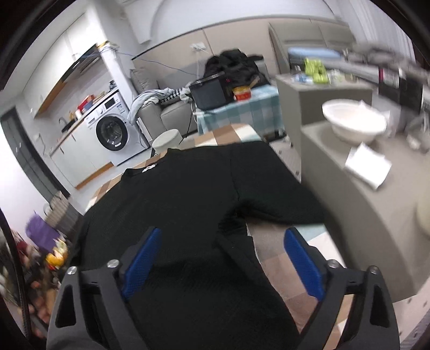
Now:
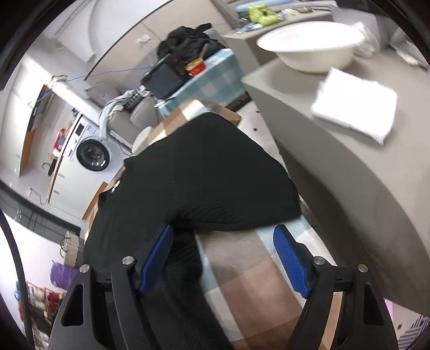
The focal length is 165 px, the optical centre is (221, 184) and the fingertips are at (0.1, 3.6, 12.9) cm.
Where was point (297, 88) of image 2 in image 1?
[337, 148]
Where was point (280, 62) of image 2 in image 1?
[328, 125]
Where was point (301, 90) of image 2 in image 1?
[339, 150]
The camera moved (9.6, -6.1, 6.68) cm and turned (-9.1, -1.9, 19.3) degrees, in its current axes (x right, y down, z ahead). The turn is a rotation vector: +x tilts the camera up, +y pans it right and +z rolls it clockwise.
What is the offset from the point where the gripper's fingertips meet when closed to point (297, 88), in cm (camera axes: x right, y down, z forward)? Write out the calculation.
Match in image 1: (337, 148)
Lens distortion: too large to triangulate
Depth by eye: about 16.1 cm
Right of the camera: about 9.4 cm
Down from the camera: about -11.8 cm
Offset = (right, down, depth) - fingertips = (9.4, -11.8, 16.1) - (0.1, 3.6, 12.9) = (9.3, -15.4, 3.2) cm
Between the fingers? no
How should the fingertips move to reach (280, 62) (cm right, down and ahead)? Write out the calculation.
Match in image 1: (328, 125)
Lens distortion: too large to triangulate
Depth by eye: about 20.1 cm
Right of the camera: about 9.7 cm
Down from the camera: about -19.8 cm
Offset = (right, down, depth) - fingertips = (9.7, -19.8, 20.1) - (0.1, 3.6, 12.9) = (9.6, -23.4, 7.2) cm
Between the fingers? no
